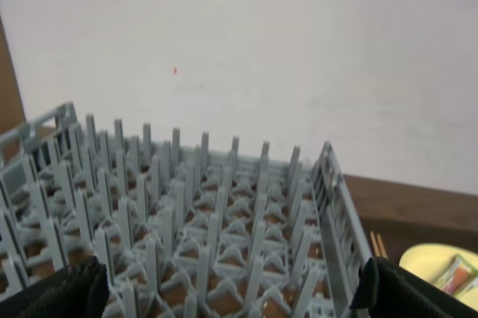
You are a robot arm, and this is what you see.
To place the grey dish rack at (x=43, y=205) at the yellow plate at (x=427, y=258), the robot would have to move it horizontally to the right in the image.
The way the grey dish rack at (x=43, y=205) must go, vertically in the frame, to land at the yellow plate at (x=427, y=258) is down.
